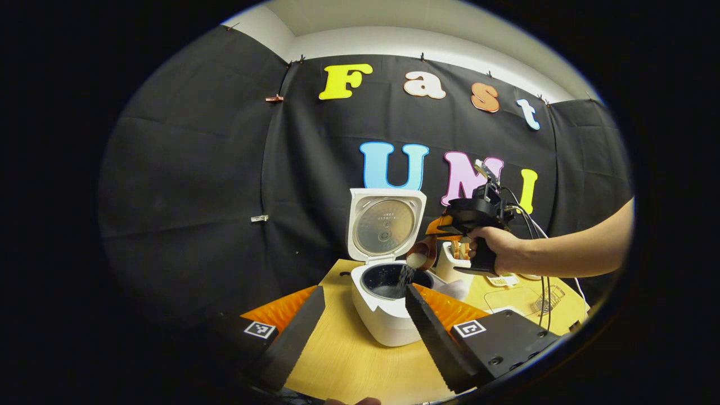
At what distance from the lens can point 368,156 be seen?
81.9cm

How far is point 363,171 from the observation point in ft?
2.731

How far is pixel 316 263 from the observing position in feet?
3.042

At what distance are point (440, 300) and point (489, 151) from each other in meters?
0.955

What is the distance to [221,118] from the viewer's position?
0.500 metres

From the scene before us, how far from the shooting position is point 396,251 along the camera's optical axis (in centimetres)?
56.7

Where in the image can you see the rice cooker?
[388,306]

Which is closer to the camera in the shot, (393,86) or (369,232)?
(369,232)

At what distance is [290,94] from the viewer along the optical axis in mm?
789

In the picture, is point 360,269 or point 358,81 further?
point 358,81

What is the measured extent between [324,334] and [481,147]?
3.582 ft

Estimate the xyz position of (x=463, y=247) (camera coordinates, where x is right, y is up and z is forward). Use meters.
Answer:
(0.378, -0.177, 0.568)

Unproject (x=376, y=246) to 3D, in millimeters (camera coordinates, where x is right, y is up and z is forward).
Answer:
(48, -143, 539)

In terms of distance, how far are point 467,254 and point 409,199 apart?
328mm

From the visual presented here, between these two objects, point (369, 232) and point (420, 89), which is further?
point (420, 89)

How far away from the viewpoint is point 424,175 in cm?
80.1

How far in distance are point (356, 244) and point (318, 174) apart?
48.7 centimetres

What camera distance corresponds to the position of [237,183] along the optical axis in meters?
0.661
